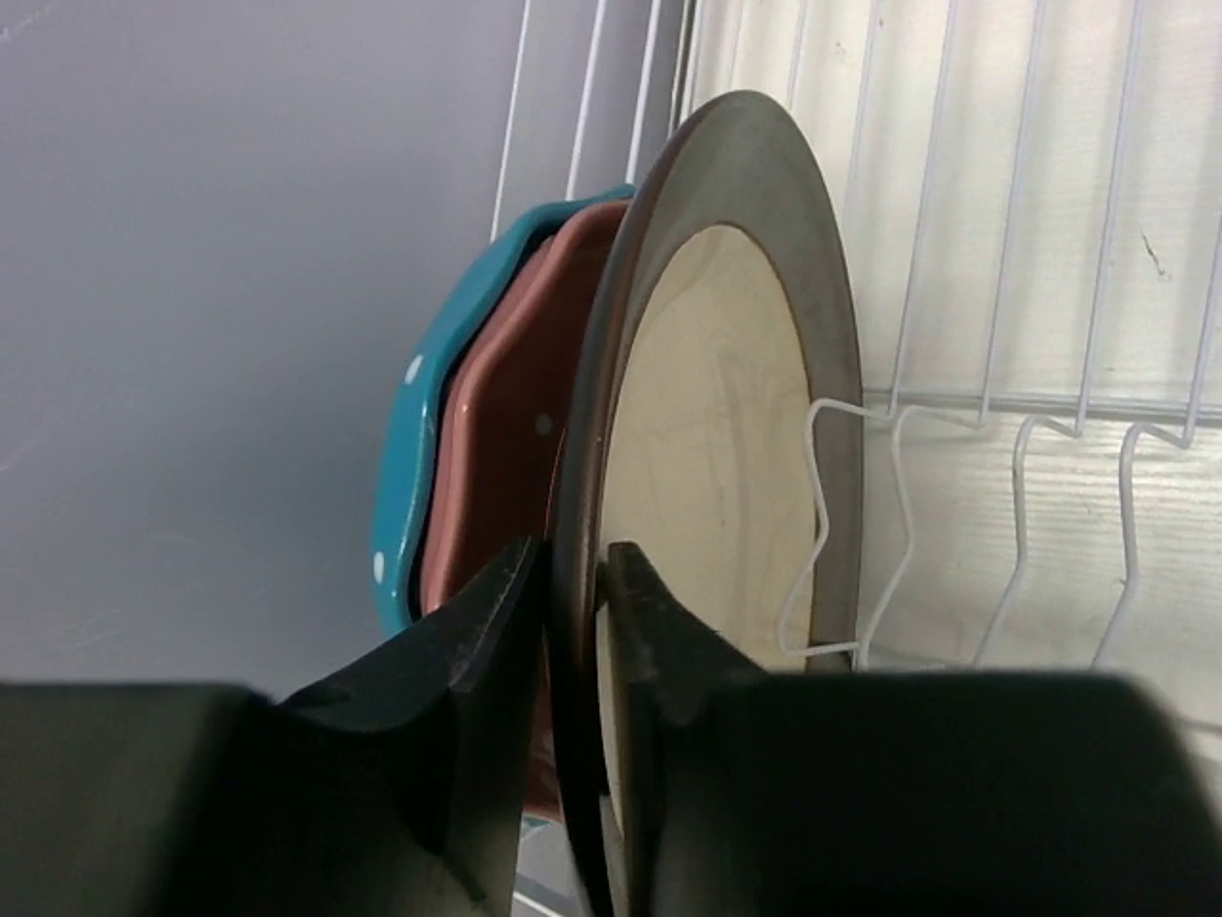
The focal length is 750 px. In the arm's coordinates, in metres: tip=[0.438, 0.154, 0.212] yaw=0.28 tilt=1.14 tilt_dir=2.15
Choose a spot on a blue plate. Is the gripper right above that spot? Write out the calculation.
Blue plate: pixel (409, 449)
Where the gripper would land: (755, 570)
Error right in the picture ≈ -0.045 m
Error up in the picture ≈ 0.025 m
Picture right, in the arm's axes = (cos(yaw), sin(yaw)) = (cos(0.28), sin(0.28)) = (0.961, 0.276)
Picture up, in the arm's axes = (-sin(yaw), cos(yaw)) = (-0.276, 0.961)
Move = error right × picture right + error up × picture up = -0.045 × (0.961, 0.276) + 0.025 × (-0.276, 0.961) = (-0.050, 0.012) m
Target = tip + move = (0.438, 0.154) + (-0.050, 0.012) = (0.388, 0.166) m
Distance to move = √((-0.050)² + 0.012²) = 0.051 m
Lined up (within 0.02 m)? 0.051 ≥ 0.02, so no
